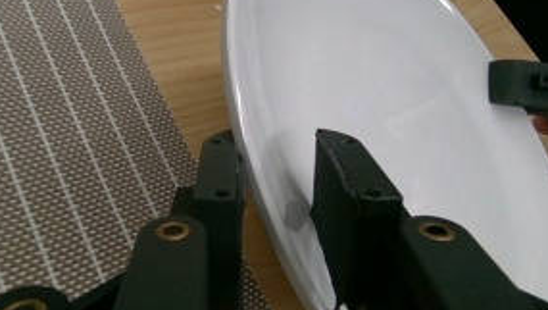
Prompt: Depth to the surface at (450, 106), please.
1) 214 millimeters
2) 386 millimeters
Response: 1

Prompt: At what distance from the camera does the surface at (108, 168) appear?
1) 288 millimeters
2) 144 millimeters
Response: 2

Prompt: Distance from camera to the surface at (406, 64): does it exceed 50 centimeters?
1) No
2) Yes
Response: 1

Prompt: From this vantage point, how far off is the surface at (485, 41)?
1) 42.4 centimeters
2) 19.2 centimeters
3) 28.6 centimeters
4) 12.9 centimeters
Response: 1

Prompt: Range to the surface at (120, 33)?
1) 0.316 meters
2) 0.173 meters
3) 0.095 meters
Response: 2

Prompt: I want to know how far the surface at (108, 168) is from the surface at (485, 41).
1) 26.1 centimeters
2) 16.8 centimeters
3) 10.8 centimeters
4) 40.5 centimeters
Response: 4

